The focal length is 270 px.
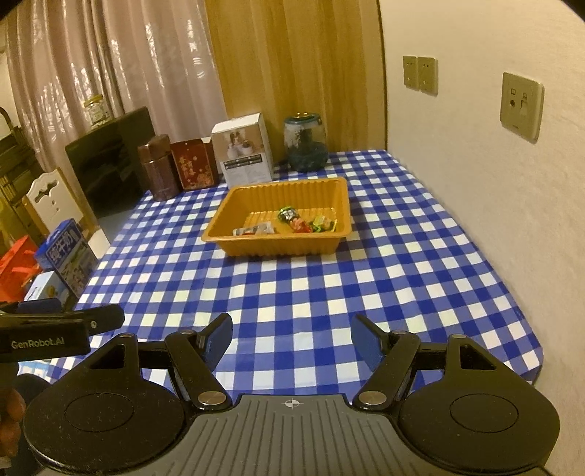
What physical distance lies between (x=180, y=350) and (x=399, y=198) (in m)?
0.633

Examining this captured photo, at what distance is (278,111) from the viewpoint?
761mm

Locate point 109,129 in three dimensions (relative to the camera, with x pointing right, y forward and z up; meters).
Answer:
(-0.678, 0.774, 0.458)

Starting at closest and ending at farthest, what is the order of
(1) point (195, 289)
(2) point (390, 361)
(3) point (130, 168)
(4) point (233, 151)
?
(2) point (390, 361) < (1) point (195, 289) < (4) point (233, 151) < (3) point (130, 168)

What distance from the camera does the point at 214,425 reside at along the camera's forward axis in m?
0.047

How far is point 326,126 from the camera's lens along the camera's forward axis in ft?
2.636

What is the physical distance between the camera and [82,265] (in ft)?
2.922

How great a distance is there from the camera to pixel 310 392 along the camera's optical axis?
308mm

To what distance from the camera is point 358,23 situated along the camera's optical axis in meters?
0.581

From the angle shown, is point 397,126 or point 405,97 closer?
point 405,97

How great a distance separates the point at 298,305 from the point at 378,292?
0.423 ft

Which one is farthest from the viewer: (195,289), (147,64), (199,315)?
(147,64)

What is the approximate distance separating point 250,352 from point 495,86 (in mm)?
563

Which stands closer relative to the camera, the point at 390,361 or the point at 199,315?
the point at 390,361

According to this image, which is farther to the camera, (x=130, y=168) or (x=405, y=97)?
(x=130, y=168)

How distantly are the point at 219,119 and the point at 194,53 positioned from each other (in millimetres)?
466

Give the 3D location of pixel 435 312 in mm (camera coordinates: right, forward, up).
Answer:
(215, 364, -89)

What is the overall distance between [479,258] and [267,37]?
774 millimetres

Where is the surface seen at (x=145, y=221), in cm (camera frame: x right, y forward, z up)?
(-42.2, 70.5, 9.0)

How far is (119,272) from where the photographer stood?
1.786 ft

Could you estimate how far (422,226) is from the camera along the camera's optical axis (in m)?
0.522

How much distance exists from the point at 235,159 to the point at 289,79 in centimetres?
29.6

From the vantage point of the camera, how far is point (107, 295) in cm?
48.8
